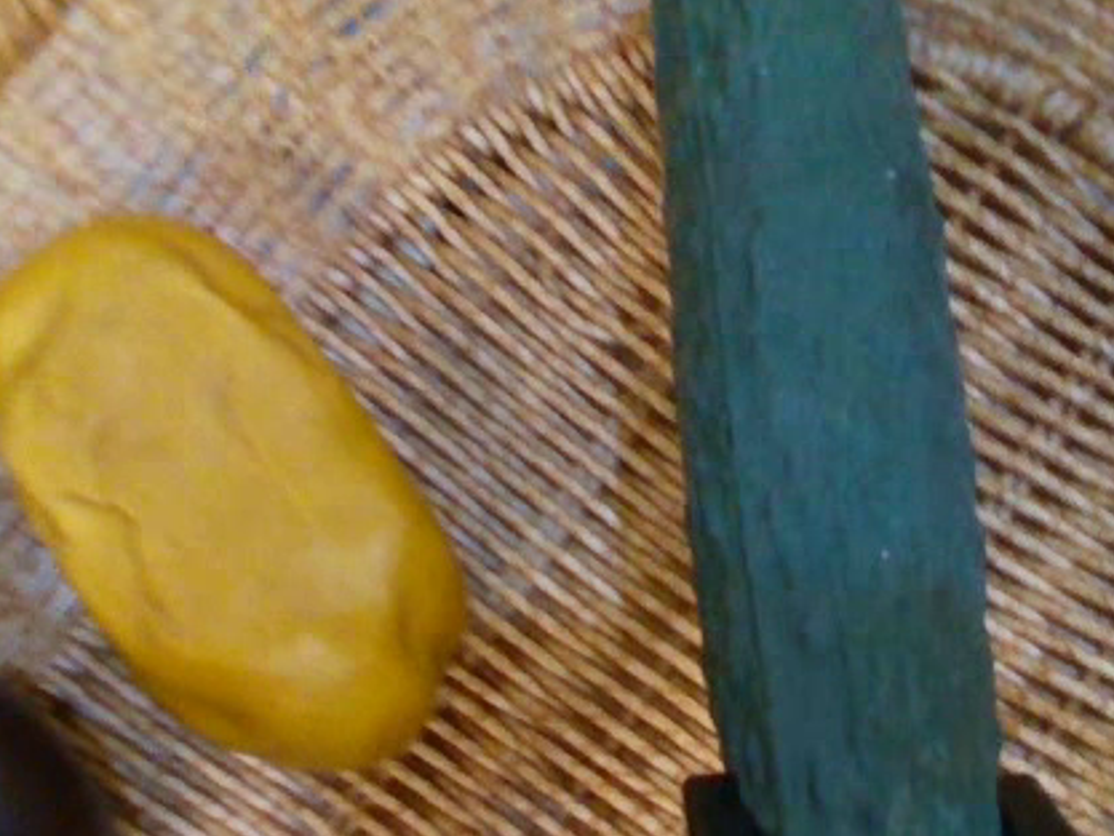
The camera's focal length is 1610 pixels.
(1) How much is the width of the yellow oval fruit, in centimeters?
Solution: 4.8
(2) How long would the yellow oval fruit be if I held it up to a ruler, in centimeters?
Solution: 9.1
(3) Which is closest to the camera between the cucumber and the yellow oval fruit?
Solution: cucumber
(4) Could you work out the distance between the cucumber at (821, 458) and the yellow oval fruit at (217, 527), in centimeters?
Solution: 10.0
